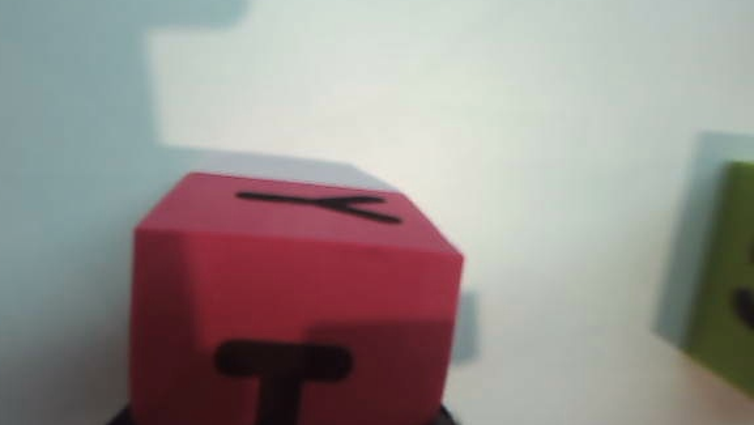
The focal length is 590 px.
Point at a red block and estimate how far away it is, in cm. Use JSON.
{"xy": [293, 310], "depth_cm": 8.7}
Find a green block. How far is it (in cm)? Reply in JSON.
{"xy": [720, 341], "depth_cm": 14.1}
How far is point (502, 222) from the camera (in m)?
0.14
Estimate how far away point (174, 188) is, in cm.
11.1
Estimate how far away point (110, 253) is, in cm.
13.2
